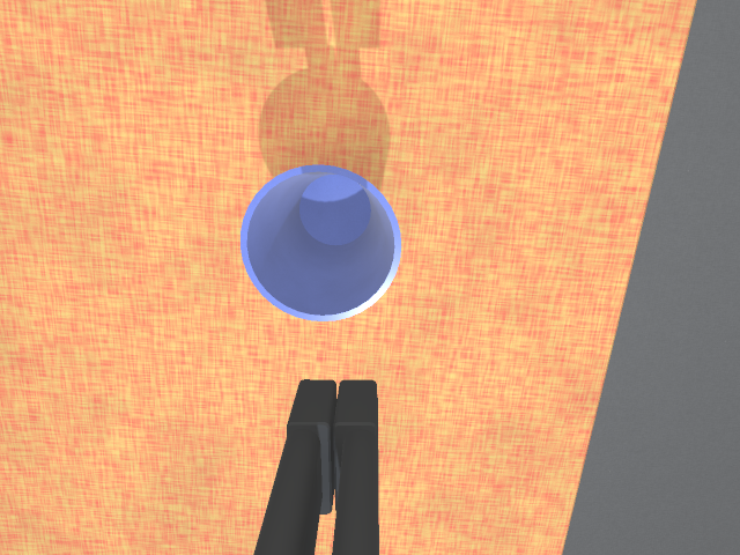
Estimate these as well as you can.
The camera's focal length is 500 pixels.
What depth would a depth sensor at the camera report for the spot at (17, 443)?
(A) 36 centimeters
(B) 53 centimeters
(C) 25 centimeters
A
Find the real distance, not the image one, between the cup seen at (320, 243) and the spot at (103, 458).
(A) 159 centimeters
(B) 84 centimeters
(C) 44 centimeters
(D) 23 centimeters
D
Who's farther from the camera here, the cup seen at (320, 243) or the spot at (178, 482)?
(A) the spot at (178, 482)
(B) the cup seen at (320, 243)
A
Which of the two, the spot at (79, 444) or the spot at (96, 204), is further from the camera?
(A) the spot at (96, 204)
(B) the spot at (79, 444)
B
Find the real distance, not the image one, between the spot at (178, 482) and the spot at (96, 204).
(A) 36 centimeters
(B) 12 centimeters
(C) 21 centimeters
C
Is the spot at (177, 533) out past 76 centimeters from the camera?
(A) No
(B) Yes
A
